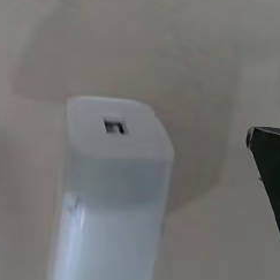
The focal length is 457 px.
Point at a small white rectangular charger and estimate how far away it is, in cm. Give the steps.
Pixel: (109, 217)
Opposite edges: (61, 212), (161, 223)
Span in pixels = √((161 − 61)² + (223 − 212)²) = 101 px
Physical span ≈ 2.2 cm
Distance = focal length × physical span ÷ span in pixels = 457 × 2.2 ÷ 101 = 10.0 cm
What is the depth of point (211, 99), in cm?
12.2
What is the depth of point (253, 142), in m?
0.10
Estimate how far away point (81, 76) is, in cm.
11.9
